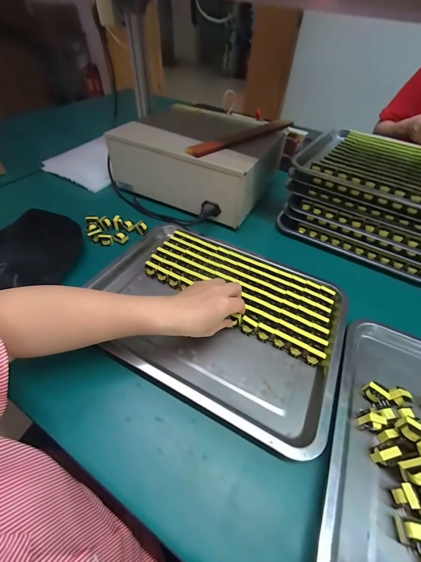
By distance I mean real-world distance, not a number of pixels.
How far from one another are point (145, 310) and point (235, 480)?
206 mm

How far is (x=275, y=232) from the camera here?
1.857 feet

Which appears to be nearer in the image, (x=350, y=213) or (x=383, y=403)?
(x=383, y=403)

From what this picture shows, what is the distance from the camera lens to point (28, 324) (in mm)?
257

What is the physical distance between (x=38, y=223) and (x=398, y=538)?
2.017ft

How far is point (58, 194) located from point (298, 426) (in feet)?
2.32

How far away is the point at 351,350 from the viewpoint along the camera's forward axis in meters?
0.35

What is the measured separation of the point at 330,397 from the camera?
0.30 meters

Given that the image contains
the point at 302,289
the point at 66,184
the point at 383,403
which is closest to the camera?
the point at 383,403

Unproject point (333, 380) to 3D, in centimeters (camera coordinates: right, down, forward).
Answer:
(15.8, 12.7, 31.5)

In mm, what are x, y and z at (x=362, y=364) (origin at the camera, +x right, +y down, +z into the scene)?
(216, 119, 348)

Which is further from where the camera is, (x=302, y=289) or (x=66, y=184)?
(x=66, y=184)

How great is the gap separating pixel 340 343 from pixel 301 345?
5.7 cm

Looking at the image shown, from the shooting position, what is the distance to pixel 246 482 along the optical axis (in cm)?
25.6

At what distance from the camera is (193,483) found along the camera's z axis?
255mm

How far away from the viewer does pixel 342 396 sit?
0.30m

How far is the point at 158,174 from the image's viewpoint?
2.031 ft

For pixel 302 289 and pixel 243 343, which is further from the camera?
pixel 302 289

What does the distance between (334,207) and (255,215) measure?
0.17m

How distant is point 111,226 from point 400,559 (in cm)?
61.9

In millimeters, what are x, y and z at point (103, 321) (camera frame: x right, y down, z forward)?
(-123, 46, 282)

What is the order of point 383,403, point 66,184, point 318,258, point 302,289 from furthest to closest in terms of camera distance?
point 66,184 > point 318,258 > point 302,289 > point 383,403

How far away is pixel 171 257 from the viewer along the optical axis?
0.45 metres
